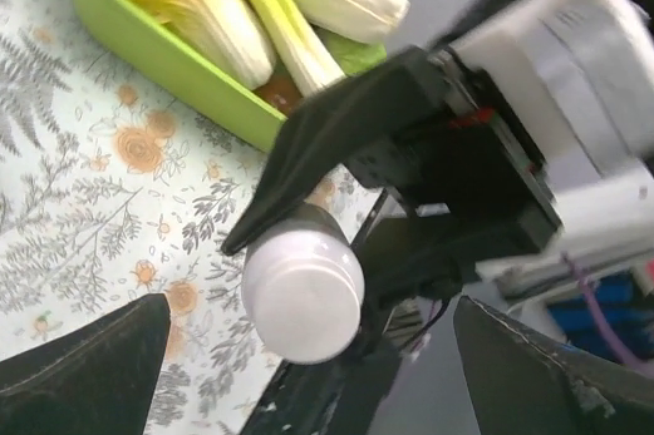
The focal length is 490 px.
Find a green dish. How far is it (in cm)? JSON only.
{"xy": [118, 24], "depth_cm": 41.1}
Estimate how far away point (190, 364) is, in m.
0.410
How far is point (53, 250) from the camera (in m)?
0.365
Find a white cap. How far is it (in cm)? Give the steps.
Position in the image: (303, 277)
Endpoints: (303, 231), (303, 362)
Span in pixels = 362 − 231 = 131 px
Physical span ≈ 5.1 cm
Distance from the camera = focal length × physical span ÷ span in pixels = 490 × 5.1 ÷ 131 = 19.1 cm
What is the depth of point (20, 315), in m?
0.336
